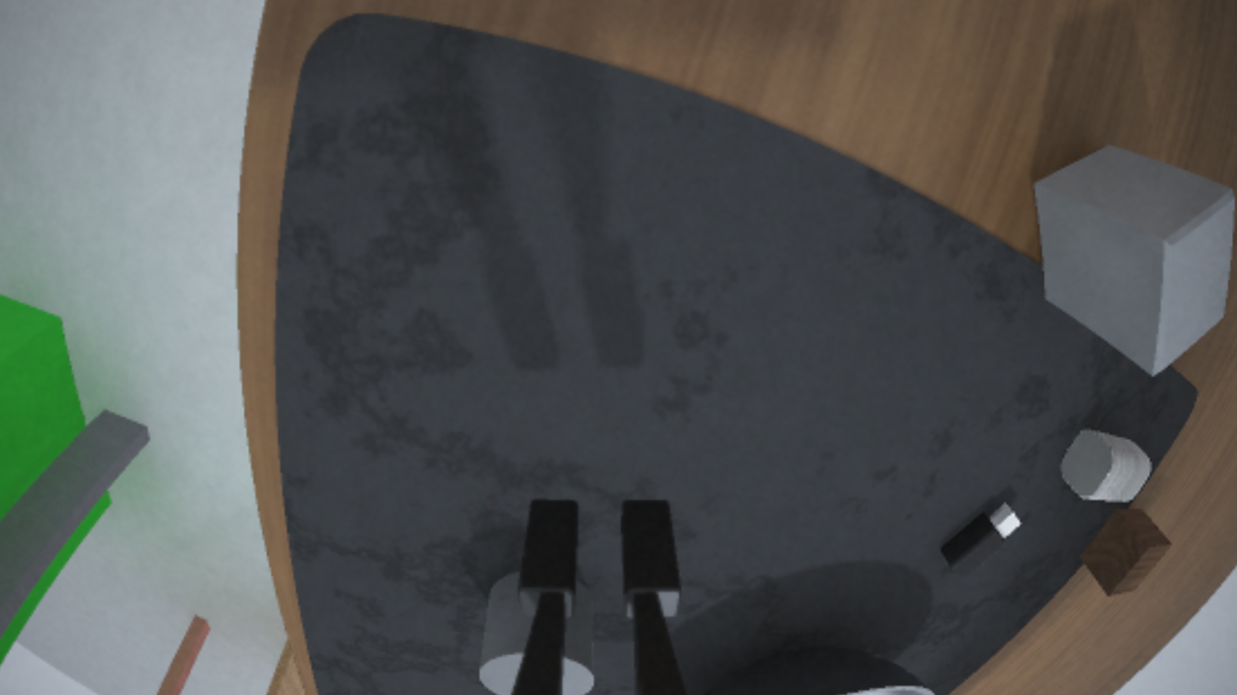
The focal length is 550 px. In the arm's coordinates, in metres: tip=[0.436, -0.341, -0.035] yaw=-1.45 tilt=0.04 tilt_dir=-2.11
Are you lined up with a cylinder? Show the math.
Cylinder: at (514, 635)
Where the gripper would land: (596, 431)
Offset right in the image ≈ -0.025 m
Offset up in the image ≈ -0.060 m
Image right, in the arm's axes = (cos(yaw), sin(yaw)) = (cos(-1.45), sin(-1.45)) = (0.121, -0.993)
Image up, in the arm's axes = (-sin(yaw), cos(yaw)) = (0.993, 0.121)
Move = offset right * image right + offset up * image up = -0.025 * (0.121, -0.993) + (-0.060) * (0.993, 0.121) = (-0.063, 0.018) m
New position = tip + move = (0.436, -0.341) + (-0.063, 0.018) = (0.373, -0.323) m
Distance to move = sqrt((-0.063)^2 + 0.018^2) = 0.066 m
Lined up (within 0.02 m)? 0.066 >= 0.02, so no
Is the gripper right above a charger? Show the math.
Charger: at (1105, 467)
Where the gripper would land: (596, 431)
Offset right in the image ≈ 0.194 m
Offset up in the image ≈ -0.015 m
Image right, in the arm's axes = (cos(yaw), sin(yaw)) = (cos(-1.45), sin(-1.45)) = (0.121, -0.993)
Image up, in the arm's axes = (-sin(yaw), cos(yaw)) = (0.993, 0.121)
Move = offset right * image right + offset up * image up = 0.194 * (0.121, -0.993) + (-0.015) * (0.993, 0.121) = (0.009, -0.194) m
New position = tip + move = (0.436, -0.341) + (0.009, -0.194) = (0.445, -0.535) m
Distance to move = sqrt(0.009^2 + (-0.194)^2) = 0.194 m
Lined up (within 0.02 m)? 0.194 >= 0.02, so no
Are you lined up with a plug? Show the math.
Plug: at (980, 541)
Where the gripper would land: (596, 431)
Offset right in the image ≈ 0.149 m
Offset up in the image ≈ -0.054 m
Image right, in the arm's axes = (cos(yaw), sin(yaw)) = (cos(-1.45), sin(-1.45)) = (0.121, -0.993)
Image up, in the arm's axes = (-sin(yaw), cos(yaw)) = (0.993, 0.121)
Move = offset right * image right + offset up * image up = 0.149 * (0.121, -0.993) + (-0.054) * (0.993, 0.121) = (-0.036, -0.154) m
New position = tip + move = (0.436, -0.341) + (-0.036, -0.154) = (0.400, -0.495) m
Distance to move = sqrt((-0.036)^2 + (-0.154)^2) = 0.158 m
Lined up (within 0.02 m)? 0.158 >= 0.02, so no
